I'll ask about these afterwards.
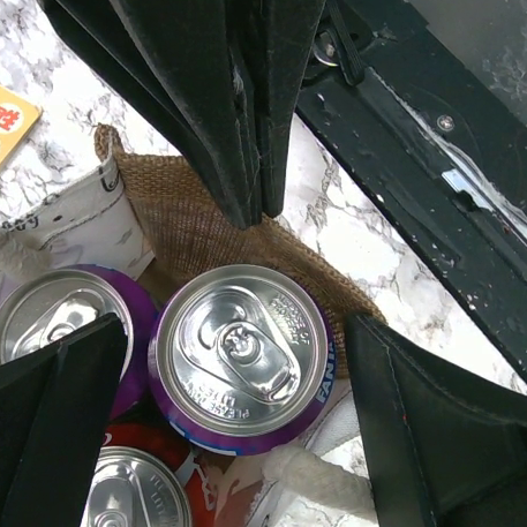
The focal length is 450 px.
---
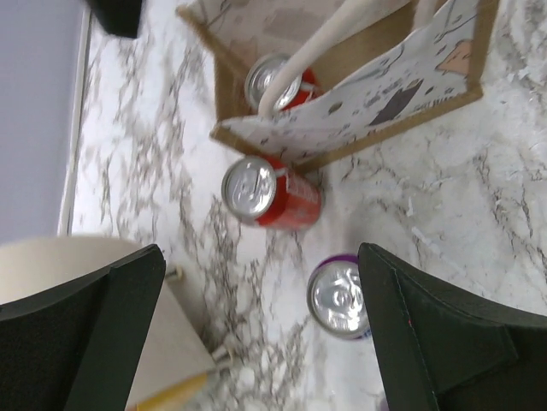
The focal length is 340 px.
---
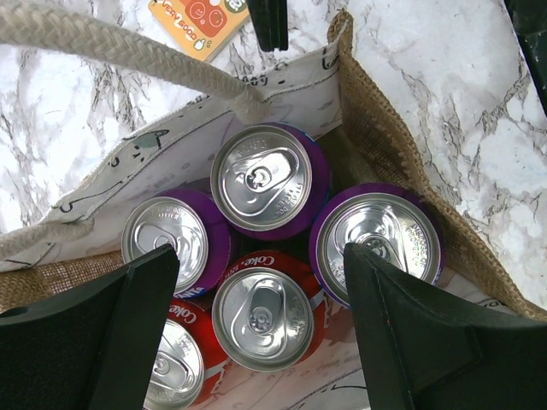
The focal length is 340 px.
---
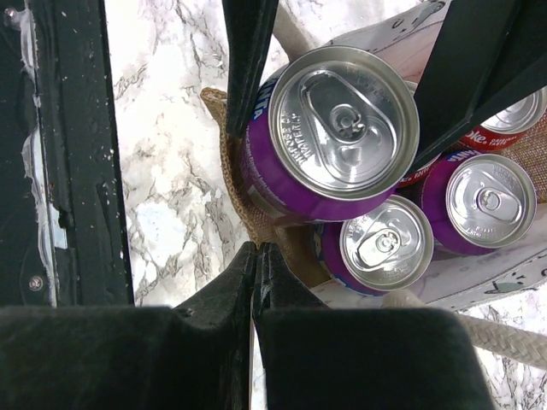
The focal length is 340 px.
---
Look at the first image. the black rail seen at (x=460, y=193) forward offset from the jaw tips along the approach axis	6.1 inches
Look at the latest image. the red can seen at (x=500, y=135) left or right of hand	Right
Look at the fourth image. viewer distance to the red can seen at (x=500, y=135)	7.7 inches
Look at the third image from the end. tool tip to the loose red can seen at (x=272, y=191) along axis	4.3 inches
